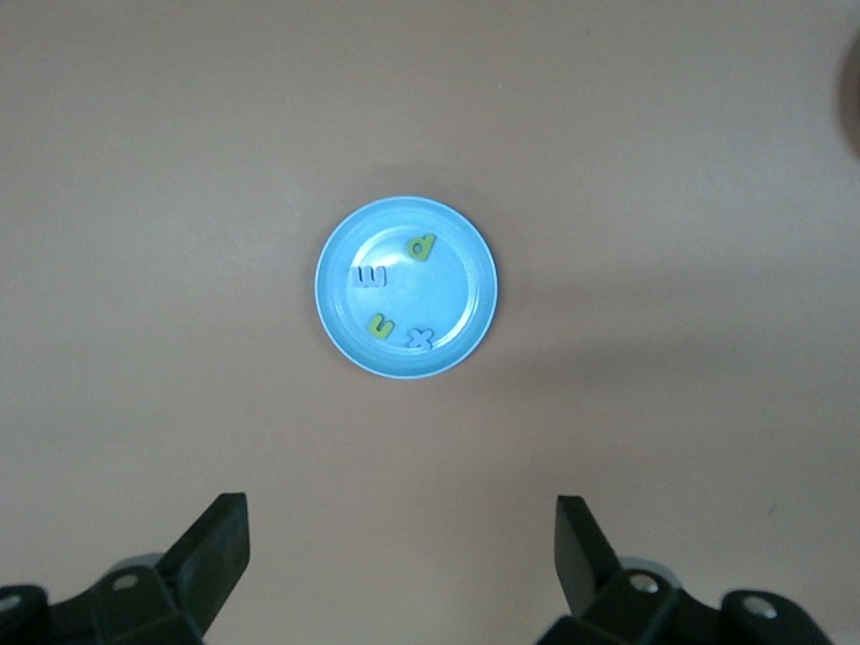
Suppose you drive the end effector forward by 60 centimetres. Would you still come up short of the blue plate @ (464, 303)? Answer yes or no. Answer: No.
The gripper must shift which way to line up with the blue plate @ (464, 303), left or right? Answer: Right.
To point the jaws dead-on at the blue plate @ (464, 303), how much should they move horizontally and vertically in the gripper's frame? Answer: Right: 4.3 centimetres / up: 5.3 centimetres.
